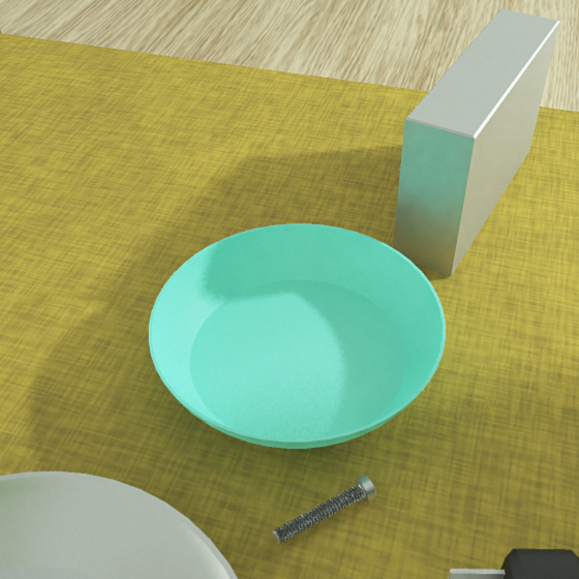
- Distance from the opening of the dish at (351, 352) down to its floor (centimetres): 2.4 cm
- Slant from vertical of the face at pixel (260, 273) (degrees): 36°
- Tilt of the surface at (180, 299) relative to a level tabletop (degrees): 61°
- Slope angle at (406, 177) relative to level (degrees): 90°
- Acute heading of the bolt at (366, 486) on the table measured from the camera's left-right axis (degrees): 30°
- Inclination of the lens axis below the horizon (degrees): 45°
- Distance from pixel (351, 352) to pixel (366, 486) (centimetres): 7.0 cm
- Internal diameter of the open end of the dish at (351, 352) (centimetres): 12.3 cm
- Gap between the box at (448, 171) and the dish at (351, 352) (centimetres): 2.3 cm
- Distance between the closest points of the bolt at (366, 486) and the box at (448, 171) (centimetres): 12.7 cm
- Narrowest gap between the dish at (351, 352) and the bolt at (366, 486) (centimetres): 1.4 cm
